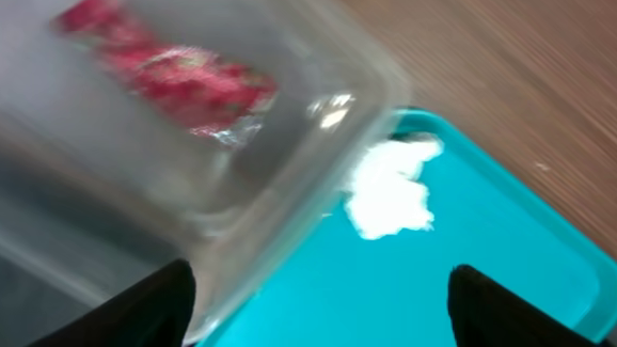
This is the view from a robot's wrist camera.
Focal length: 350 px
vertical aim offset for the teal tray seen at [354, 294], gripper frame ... 17 cm down.
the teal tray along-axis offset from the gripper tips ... 15 cm.
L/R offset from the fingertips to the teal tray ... 3 cm right.
